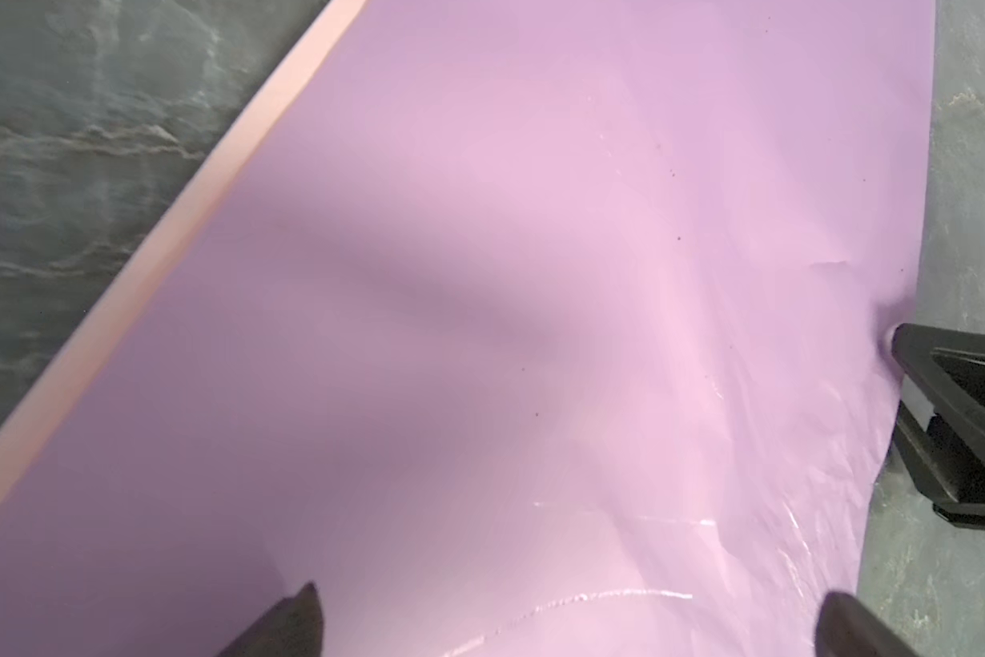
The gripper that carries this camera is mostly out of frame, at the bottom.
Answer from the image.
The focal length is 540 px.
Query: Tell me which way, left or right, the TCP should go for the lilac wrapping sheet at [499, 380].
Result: Left!
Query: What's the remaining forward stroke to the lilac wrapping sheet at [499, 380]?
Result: Something like 0.06 meters.
